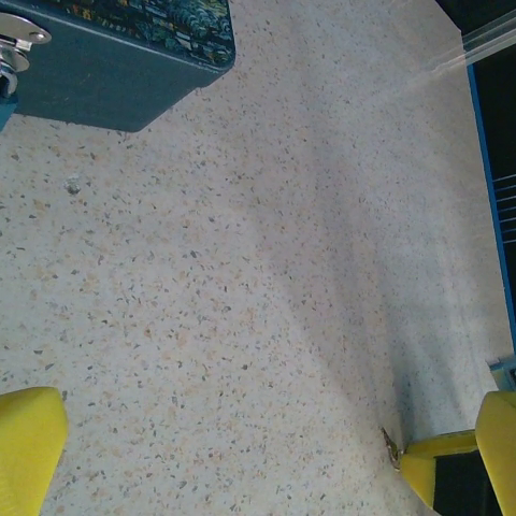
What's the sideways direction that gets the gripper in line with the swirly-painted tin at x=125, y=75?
left
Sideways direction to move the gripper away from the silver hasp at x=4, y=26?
right
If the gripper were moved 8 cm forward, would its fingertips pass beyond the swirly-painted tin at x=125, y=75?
no
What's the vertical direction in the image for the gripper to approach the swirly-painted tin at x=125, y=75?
up
